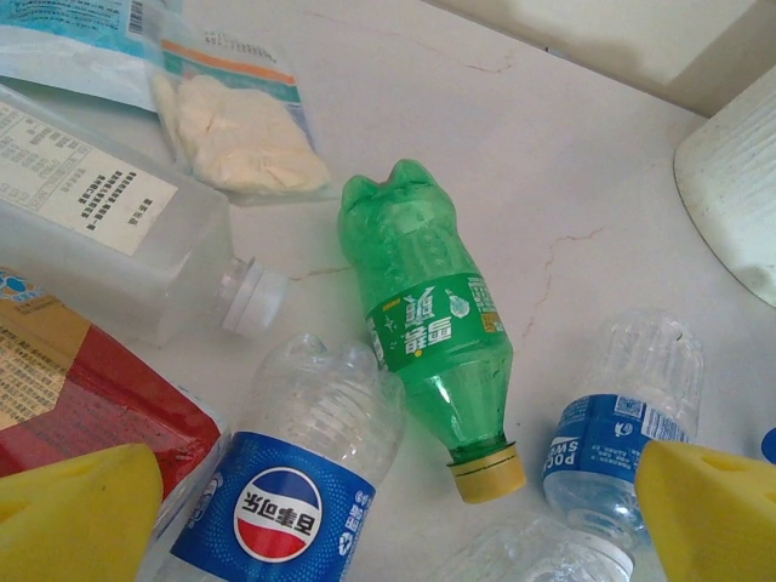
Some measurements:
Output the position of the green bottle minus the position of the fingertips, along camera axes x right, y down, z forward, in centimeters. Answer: (1.9, -1.7, 10.5)
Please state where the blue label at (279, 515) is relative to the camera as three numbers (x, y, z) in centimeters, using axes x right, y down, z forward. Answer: (-3.3, 6.8, 14.3)
